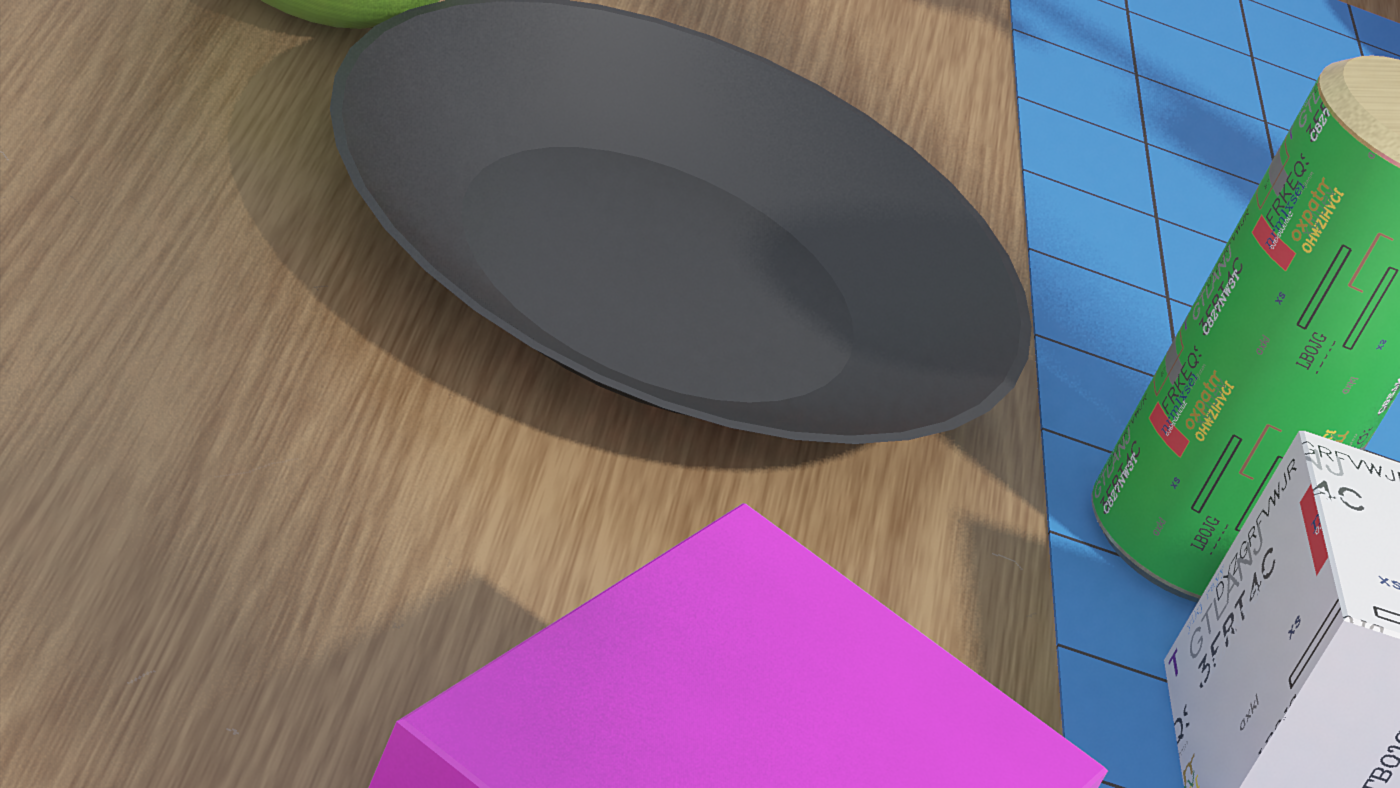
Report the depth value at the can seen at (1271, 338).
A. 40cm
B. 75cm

B

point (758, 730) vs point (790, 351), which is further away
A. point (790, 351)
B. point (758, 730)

A

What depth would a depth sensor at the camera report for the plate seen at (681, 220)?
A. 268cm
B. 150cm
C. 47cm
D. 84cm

D

